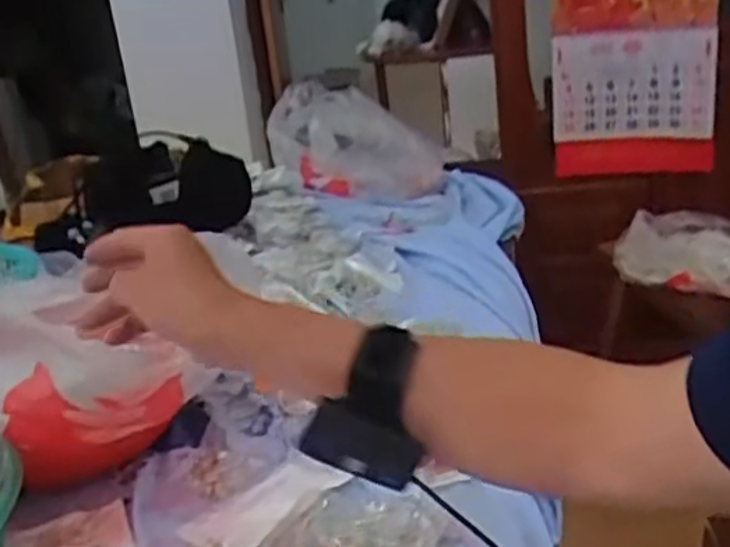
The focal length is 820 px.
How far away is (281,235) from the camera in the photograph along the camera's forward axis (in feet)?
4.035

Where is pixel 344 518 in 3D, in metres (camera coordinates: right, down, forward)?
(-0.015, 0.177, 0.595)

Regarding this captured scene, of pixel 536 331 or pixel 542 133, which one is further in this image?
pixel 542 133

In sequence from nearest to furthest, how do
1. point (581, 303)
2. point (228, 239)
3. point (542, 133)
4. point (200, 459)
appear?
point (200, 459) < point (228, 239) < point (581, 303) < point (542, 133)

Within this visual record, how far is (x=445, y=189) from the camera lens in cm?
142.4

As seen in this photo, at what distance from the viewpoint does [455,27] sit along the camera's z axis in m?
2.155

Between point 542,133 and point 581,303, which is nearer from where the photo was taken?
point 581,303

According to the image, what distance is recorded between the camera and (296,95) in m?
1.535

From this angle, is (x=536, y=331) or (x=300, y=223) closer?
(x=536, y=331)

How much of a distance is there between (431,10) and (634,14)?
0.486 metres

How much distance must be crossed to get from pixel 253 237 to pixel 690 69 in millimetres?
1162

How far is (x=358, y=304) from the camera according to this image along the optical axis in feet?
3.344

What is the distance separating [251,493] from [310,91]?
1.087 m

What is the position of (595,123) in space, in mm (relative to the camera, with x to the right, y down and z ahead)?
(565, -368, 2013)

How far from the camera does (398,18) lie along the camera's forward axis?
1.990m

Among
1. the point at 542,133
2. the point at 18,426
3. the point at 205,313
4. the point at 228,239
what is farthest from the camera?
the point at 542,133

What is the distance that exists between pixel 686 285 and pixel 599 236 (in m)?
0.403

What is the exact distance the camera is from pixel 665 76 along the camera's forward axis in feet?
6.238

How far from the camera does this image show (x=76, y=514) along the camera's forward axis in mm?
673

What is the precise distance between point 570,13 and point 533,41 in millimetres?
144

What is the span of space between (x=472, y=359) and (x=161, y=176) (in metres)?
0.951

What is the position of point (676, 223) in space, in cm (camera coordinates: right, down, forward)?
(61.3, -9.8, 161.4)

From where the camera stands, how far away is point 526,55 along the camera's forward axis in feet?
6.741
